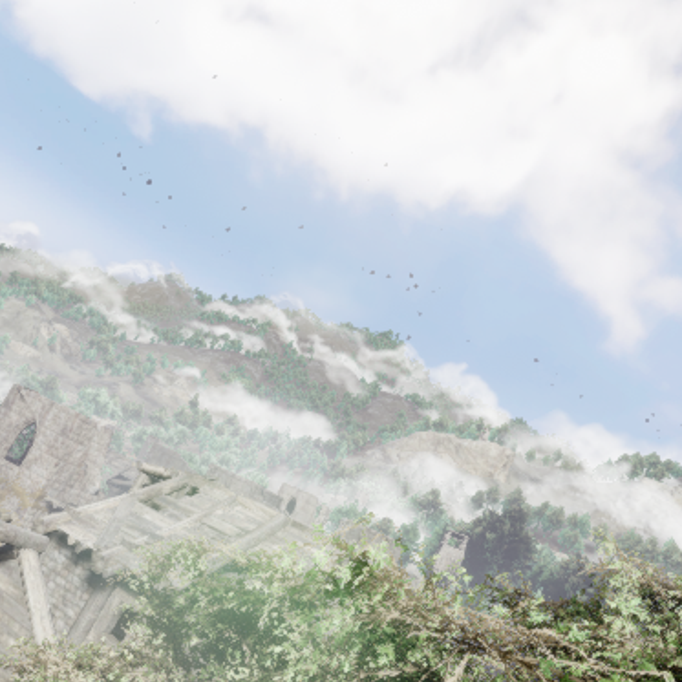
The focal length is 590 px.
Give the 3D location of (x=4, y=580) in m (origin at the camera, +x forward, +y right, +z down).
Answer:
(13.10, -7.98, 5.71)

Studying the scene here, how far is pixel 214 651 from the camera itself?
340 inches

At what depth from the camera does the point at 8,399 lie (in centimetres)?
3475

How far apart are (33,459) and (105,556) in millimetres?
20542

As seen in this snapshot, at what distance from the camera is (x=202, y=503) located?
2023cm

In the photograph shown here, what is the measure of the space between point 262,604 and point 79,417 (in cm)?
2889

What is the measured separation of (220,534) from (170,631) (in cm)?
867

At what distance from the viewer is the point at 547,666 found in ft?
9.87

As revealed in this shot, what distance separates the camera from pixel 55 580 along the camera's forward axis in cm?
1644

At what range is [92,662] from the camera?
789cm

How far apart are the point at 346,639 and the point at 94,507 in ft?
56.4

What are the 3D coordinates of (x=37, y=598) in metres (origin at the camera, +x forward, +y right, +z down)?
(12.55, -6.88, 5.86)

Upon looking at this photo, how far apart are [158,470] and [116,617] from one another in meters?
7.64

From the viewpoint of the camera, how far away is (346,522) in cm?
5555

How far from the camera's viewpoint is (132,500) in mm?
19047

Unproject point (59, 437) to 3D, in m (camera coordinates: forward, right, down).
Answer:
(32.82, -16.50, 5.77)

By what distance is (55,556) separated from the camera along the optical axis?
1681cm
